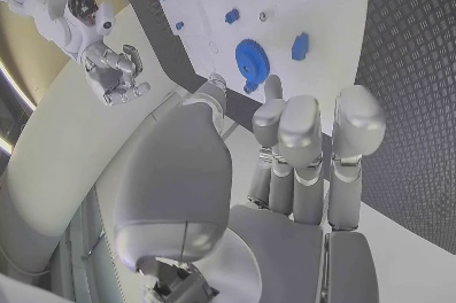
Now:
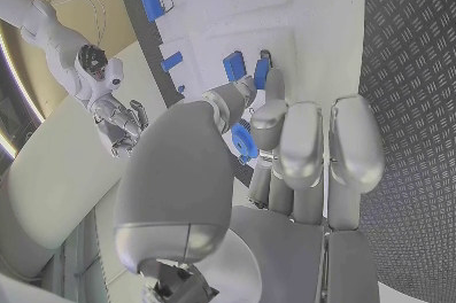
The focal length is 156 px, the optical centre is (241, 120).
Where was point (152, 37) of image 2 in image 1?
out of view
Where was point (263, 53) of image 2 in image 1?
out of view
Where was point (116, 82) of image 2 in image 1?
[107, 25]
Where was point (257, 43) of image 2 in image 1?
out of view
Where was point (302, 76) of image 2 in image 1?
out of view
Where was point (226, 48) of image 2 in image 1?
out of view
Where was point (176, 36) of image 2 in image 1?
out of view
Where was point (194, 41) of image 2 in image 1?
out of view
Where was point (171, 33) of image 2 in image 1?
out of view
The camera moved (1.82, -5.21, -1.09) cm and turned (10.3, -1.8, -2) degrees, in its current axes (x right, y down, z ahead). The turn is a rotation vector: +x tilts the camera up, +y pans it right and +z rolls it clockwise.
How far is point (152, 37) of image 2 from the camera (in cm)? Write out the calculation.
Match in image 1: out of view, so can't triangulate
Estimated depth ~ 37.4 cm
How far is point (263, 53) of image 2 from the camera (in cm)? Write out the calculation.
Match in image 1: out of view, so can't triangulate
Estimated depth ~ 12.9 cm
